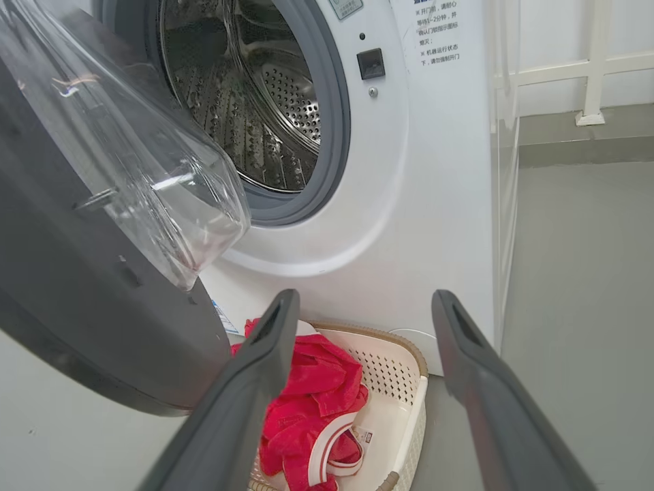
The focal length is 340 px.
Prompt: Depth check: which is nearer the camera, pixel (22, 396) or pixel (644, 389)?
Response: pixel (644, 389)

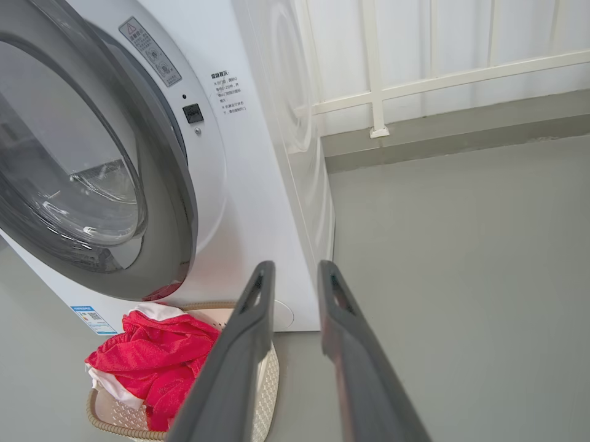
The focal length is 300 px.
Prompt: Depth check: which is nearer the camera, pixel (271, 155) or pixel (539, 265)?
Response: pixel (271, 155)

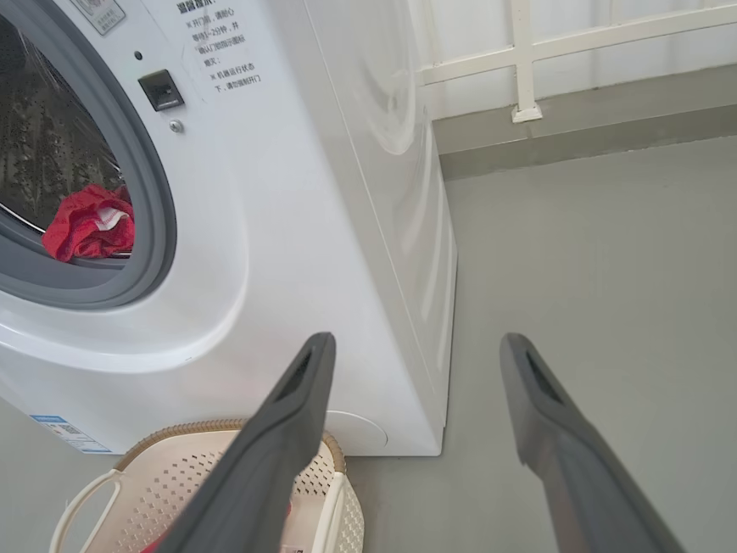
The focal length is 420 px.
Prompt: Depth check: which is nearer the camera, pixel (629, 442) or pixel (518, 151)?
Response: pixel (629, 442)

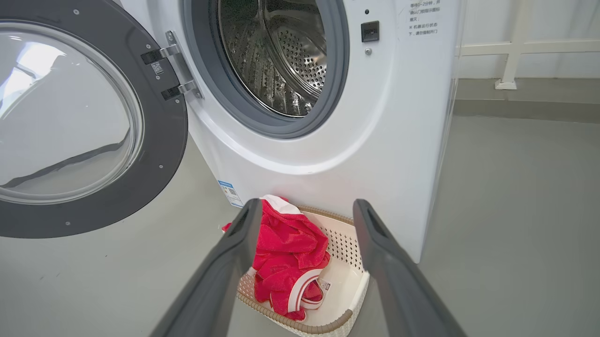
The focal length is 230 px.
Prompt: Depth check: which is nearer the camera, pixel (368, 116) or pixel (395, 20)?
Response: pixel (395, 20)

